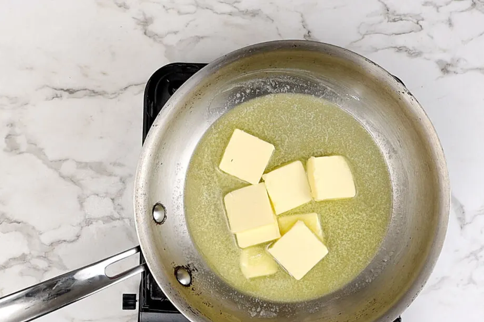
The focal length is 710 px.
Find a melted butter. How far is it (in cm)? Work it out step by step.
Pixel: (292, 143)
Endpoints: (194, 153), (386, 229)
Span in pixels = √((386 - 194)² + (229 - 153)²) = 206 px
Physical span ≈ 17.3 cm
Depth = focal length · physical span / span in pixels = 710 · 17.3 / 206 = 59.6 cm
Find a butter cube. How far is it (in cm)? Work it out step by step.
Pixel: (298, 250)
Endpoints: (275, 260), (320, 241)
Span in pixels = √((320 - 275)² + (260 - 241)²) = 49 px
Physical span ≈ 3.9 cm
Depth = focal length · physical span / span in pixels = 710 · 3.9 / 49 = 56.5 cm
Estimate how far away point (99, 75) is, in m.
0.599
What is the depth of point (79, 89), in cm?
59.8
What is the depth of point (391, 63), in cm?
60.4
